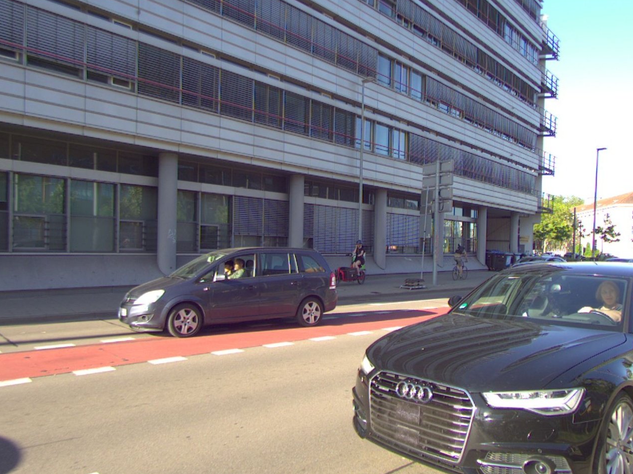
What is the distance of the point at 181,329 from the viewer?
8.80 meters

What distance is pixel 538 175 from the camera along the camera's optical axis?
44.0 m

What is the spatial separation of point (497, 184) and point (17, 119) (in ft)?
95.2

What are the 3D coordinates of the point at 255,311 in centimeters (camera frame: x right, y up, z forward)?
(-117, -140, 964)

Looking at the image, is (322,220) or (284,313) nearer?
(284,313)

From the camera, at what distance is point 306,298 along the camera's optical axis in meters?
10.3

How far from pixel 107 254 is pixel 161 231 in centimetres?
179

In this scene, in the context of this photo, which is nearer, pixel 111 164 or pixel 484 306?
pixel 484 306

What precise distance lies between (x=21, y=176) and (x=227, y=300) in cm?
863

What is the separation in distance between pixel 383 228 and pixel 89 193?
14.1 m

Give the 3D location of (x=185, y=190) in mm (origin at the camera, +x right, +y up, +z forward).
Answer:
(-4665, 1575, 17768)

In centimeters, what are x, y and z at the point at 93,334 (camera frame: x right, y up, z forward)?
(-403, -170, 892)

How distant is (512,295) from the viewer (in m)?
5.31

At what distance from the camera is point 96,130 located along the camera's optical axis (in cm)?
1414

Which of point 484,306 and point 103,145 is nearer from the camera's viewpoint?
point 484,306

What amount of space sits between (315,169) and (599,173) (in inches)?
952

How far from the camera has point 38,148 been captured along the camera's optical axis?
46.2 feet

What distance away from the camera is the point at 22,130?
44.7 feet

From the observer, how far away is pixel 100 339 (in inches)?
329

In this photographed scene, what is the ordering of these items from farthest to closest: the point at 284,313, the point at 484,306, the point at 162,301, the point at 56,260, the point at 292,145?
the point at 292,145 > the point at 56,260 > the point at 284,313 > the point at 162,301 > the point at 484,306

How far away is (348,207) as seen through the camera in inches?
941

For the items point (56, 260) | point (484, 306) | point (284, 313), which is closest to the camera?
point (484, 306)

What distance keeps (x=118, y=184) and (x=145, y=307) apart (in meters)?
8.14
